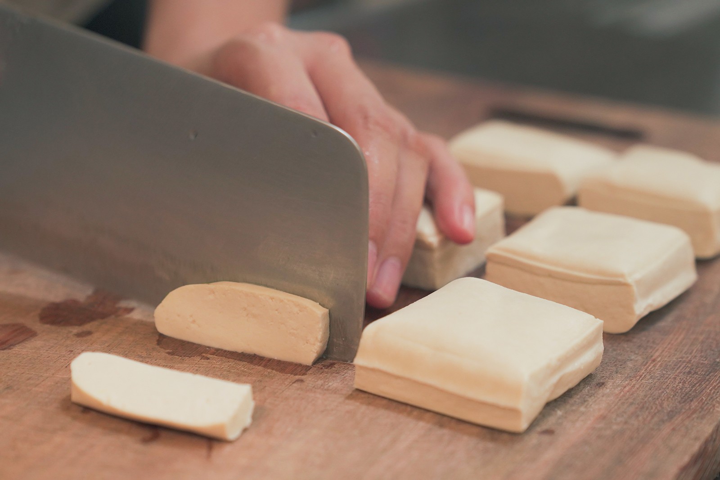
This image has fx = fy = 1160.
the tofu block near (479, 352) depth = 414 millimeters.
